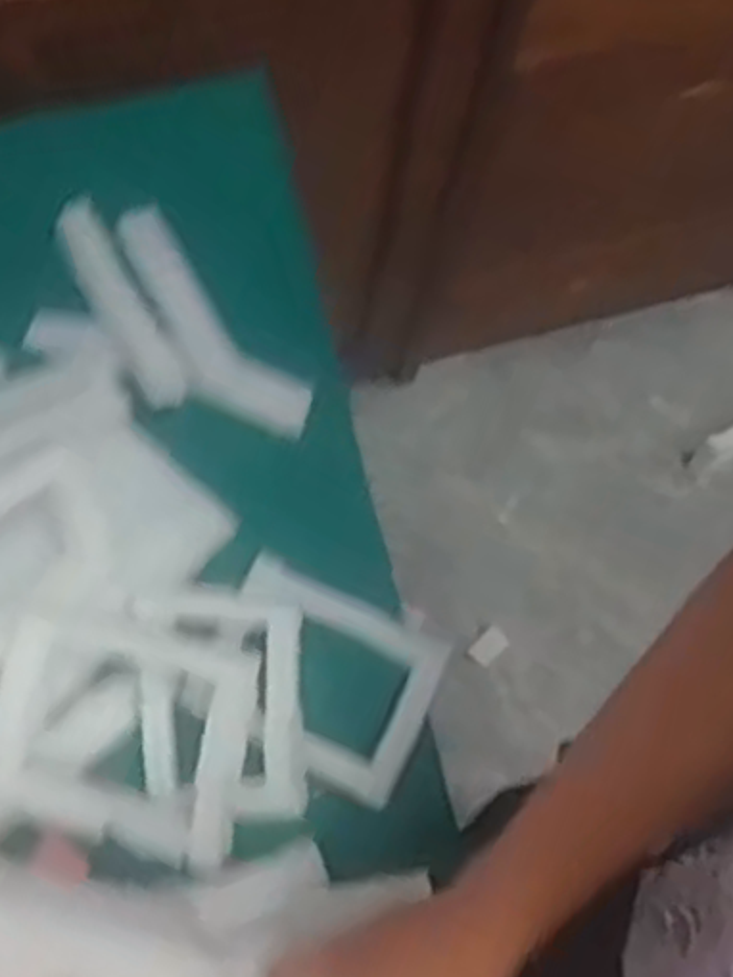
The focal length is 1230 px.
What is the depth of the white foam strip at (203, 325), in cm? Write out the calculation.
Endpoints: (116, 224), (295, 436)
Physical size ≈ 17.1 cm
Size in the image = √((295 − 116)² + (436 − 224)²) = 277 px
Distance = focal length × physical size ÷ size in the image = 1230 × 17.1 ÷ 277 = 75.9 cm
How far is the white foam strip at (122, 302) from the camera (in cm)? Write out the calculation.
Endpoints: (65, 205), (176, 406)
Physical size ≈ 14.0 cm
Size in the image = √((176 − 65)² + (406 − 205)²) = 230 px
Distance = focal length × physical size ÷ size in the image = 1230 × 14.0 ÷ 230 = 74.9 cm
